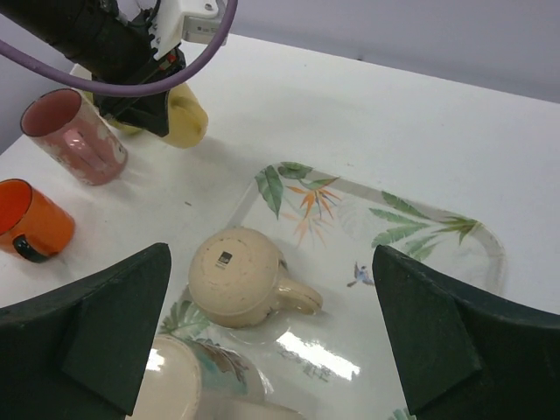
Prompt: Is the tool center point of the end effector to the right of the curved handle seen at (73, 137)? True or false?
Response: True.

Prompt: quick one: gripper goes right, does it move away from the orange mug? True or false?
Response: True.

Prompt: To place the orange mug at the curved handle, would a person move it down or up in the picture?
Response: Up.

